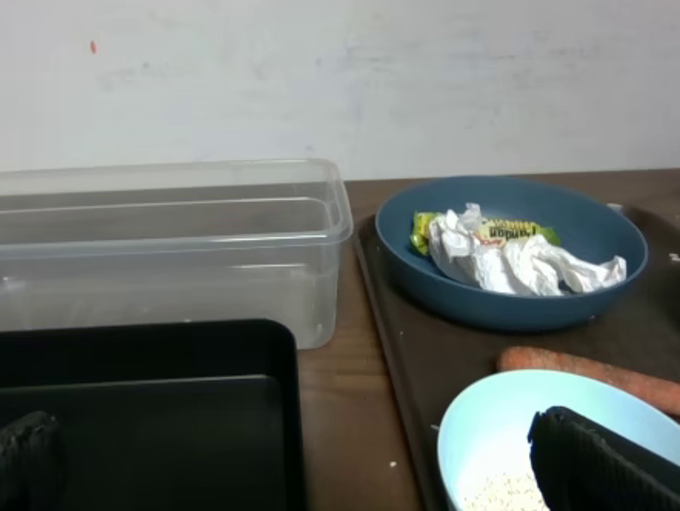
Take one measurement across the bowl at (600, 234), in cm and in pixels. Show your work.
Real size ~ 18.8 cm
Edges: (385, 253), (646, 253)
Size in the image = 646 - 385 = 261 px
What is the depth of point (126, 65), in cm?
54.6
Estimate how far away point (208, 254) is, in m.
0.31
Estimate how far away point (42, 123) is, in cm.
57.7
